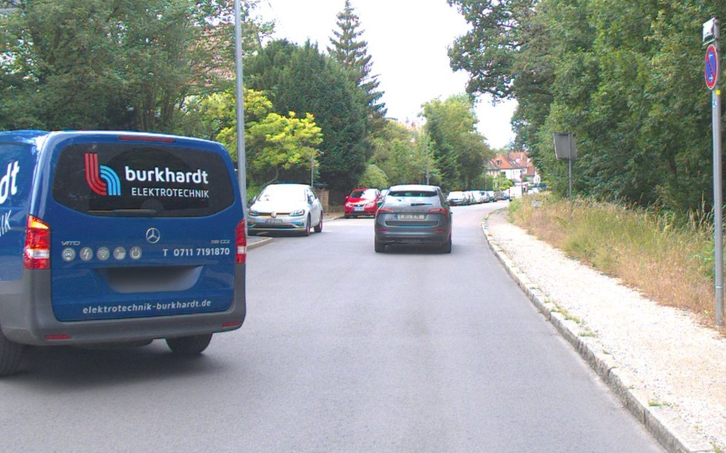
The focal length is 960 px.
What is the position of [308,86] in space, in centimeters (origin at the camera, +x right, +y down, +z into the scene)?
(-287, -708, 5069)

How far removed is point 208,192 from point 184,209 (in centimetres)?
25

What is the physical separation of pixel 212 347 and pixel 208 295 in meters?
0.87

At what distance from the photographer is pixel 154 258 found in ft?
23.9

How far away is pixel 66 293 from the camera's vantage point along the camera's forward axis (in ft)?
22.7

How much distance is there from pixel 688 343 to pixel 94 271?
503 cm

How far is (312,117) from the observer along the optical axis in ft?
152

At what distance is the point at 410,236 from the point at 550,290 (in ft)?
25.7

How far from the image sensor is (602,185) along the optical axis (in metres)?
33.4

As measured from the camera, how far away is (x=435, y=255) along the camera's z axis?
20.5 metres

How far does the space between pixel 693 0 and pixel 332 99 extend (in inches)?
1457

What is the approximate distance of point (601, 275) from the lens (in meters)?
14.7

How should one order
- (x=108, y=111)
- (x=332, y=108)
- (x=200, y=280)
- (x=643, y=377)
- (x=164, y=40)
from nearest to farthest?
(x=643, y=377) → (x=200, y=280) → (x=164, y=40) → (x=108, y=111) → (x=332, y=108)

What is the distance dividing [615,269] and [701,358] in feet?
23.7

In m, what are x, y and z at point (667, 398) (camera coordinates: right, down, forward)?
(2.04, 1.10, 6.38)

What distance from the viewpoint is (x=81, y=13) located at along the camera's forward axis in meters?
19.6

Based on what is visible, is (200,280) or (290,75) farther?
(290,75)

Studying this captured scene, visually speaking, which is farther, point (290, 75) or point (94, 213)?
point (290, 75)

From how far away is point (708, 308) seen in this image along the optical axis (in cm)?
1028

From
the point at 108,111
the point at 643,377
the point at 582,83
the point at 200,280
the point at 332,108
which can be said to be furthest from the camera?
the point at 332,108

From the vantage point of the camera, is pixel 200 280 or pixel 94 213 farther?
pixel 200 280

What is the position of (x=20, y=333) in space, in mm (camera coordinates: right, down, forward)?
(-2450, 725, 7108)

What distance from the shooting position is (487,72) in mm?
72002
